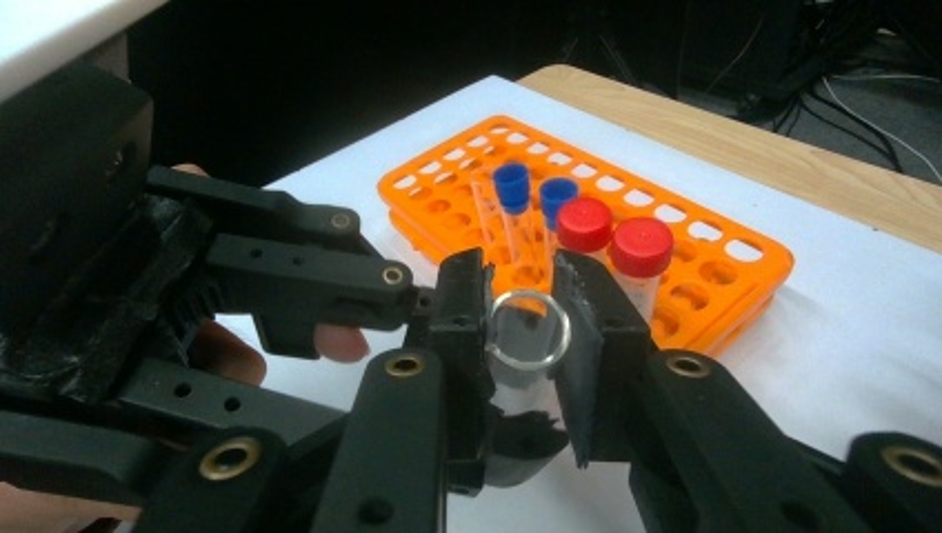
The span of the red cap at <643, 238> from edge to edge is 2 cm.
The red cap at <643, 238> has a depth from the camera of 17 cm.
